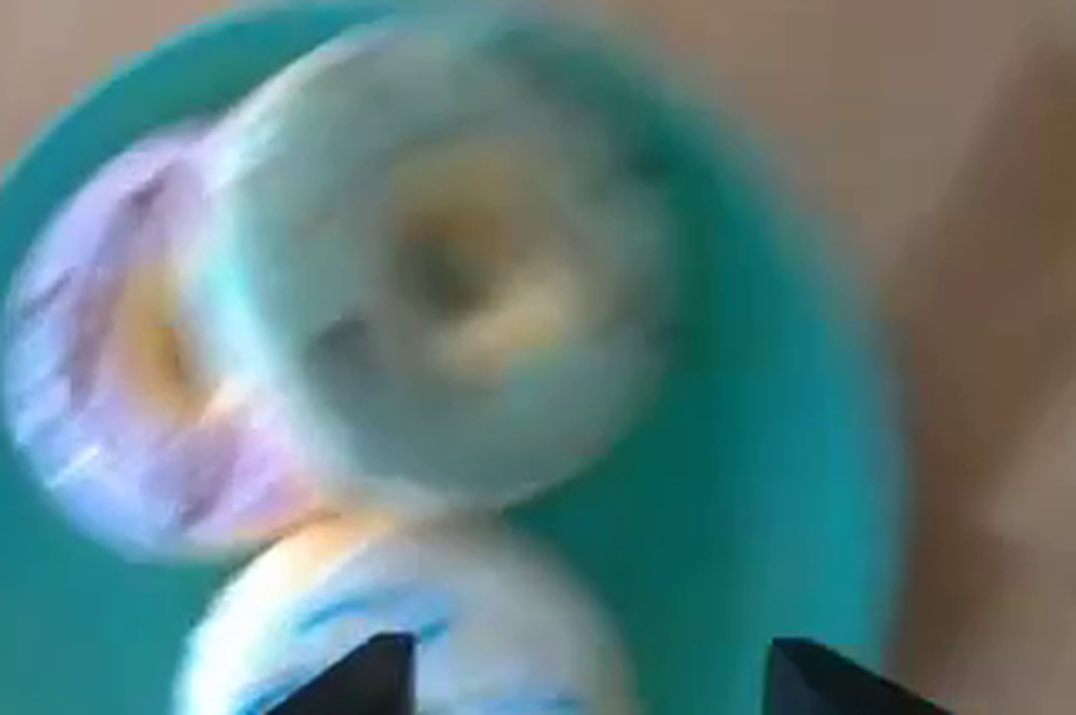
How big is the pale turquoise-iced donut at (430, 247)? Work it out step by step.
True span ~ 8.1 cm
Edges: (275, 80), (598, 452)
Apparent span = sqrt((598 - 275)**2 + (452 - 80)**2) = 493 px
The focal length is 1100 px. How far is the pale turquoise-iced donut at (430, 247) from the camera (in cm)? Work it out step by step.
Depth = focal length * true span / apparent span = 1100 * 8.1 / 493 = 18.1 cm
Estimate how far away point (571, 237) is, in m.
0.189
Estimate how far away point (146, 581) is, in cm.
23.6
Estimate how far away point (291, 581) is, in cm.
19.2
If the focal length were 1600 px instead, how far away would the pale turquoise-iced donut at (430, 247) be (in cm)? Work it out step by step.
Depth = focal length * true span / apparent span = 1600 * 8.1 / 493 = 26.3 cm
